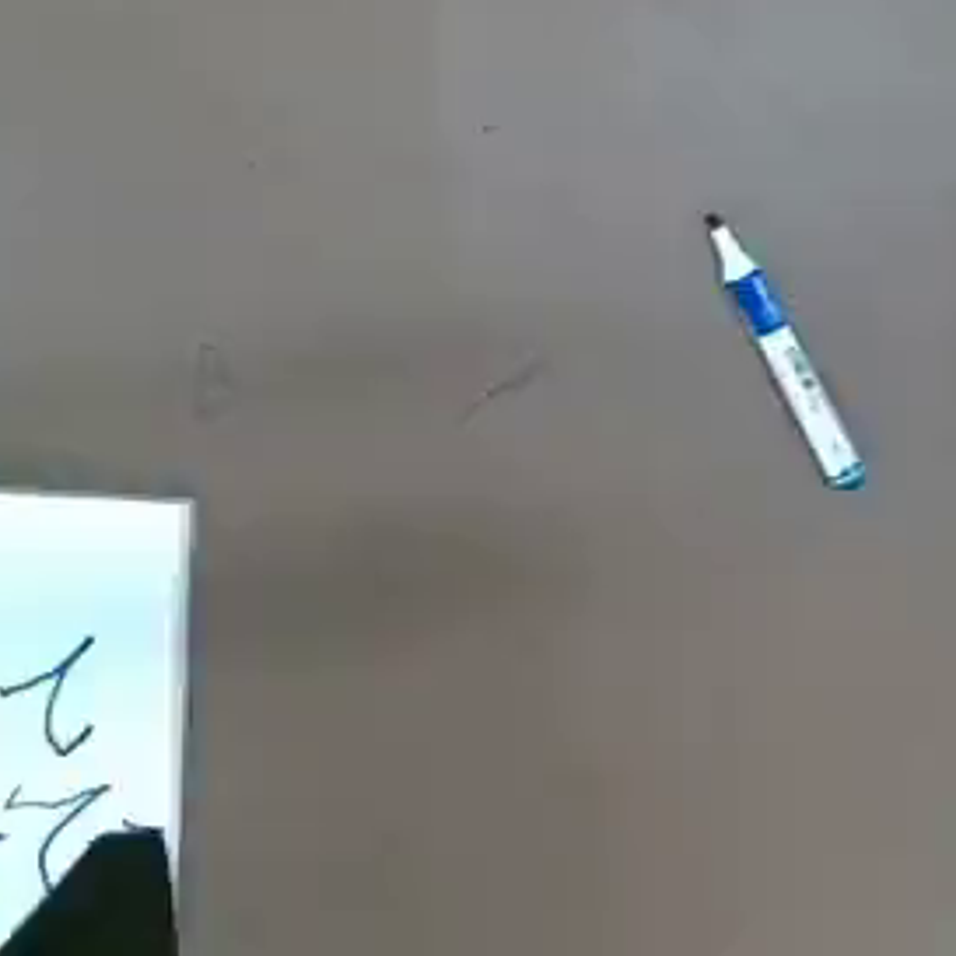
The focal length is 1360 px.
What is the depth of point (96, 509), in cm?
59.0
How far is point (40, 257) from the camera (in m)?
0.585
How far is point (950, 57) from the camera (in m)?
0.597
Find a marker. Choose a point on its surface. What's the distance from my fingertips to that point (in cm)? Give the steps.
Where the fingertips would meet: pixel (584, 831), depth: about 15.6 cm
Marker: pixel (800, 383), depth: about 60.2 cm
Forward = object depth - fingertip depth = 60.2 - 15.6 = 44.6 cm
Right of the fingertips: about 7.1 cm
Down from the fingertips: about -4.3 cm
Distance = sqrt(forward^2 + right^2 + down^2) = sqrt(44.6^2 + 7.1^2 + (-4.3)^2) = 45.4 cm
